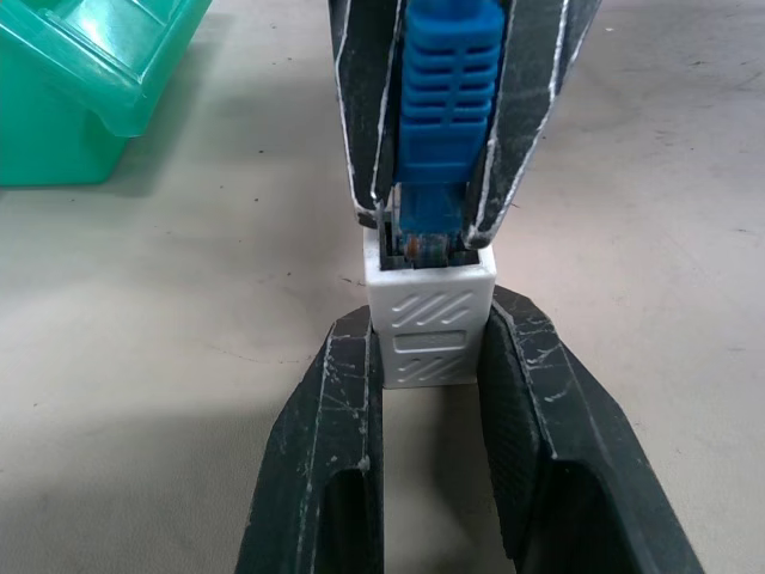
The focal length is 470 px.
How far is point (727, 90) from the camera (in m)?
0.151
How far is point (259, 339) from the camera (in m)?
0.101
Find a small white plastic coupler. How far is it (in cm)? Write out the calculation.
Pixel: (429, 323)
Edges: (369, 308), (489, 308)
Size in the image = 489 − 369 = 120 px
Actual size ≈ 2.0 cm
Depth = focal length × actual size / size in the image = 470 × 2.0 / 120 = 7.8 cm
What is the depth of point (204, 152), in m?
0.143
